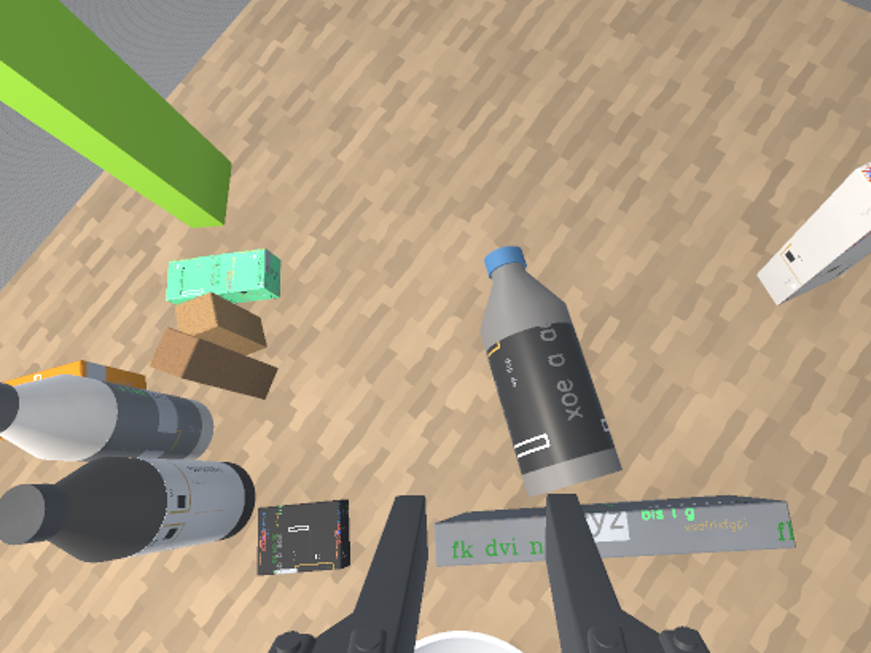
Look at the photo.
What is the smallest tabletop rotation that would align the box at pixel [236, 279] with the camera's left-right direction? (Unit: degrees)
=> 3
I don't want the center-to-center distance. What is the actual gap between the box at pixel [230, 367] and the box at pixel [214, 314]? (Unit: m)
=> 0.005
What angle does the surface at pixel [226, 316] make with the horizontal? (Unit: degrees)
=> 90
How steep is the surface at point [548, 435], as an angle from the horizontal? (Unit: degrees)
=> 13
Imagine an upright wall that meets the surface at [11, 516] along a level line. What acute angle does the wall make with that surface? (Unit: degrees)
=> 90
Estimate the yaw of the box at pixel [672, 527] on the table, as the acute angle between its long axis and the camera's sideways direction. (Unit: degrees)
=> 3
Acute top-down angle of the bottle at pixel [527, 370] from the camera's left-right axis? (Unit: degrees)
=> 76
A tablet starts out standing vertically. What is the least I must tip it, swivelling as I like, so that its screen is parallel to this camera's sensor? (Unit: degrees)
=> 69
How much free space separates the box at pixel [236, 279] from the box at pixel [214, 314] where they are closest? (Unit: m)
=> 0.016
